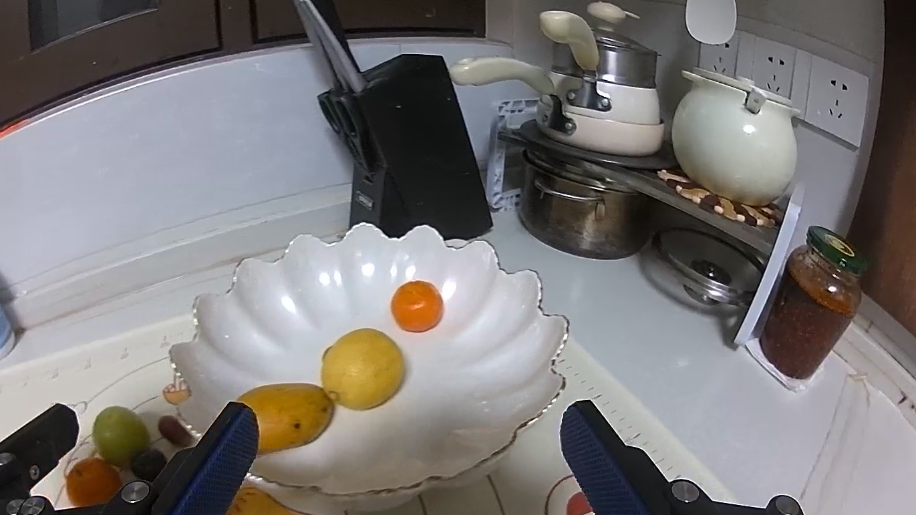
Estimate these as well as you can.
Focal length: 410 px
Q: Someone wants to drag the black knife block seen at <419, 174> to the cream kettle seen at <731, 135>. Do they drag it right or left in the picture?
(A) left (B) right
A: (B)
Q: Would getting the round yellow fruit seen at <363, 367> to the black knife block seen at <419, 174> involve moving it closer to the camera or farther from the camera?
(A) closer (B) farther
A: (B)
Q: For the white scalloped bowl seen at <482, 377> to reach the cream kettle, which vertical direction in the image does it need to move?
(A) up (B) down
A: (A)
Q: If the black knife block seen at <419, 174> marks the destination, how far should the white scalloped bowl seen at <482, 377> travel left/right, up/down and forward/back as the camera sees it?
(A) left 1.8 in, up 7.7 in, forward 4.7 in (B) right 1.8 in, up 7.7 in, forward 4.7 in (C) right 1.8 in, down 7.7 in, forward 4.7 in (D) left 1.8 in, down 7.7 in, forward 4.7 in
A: (A)
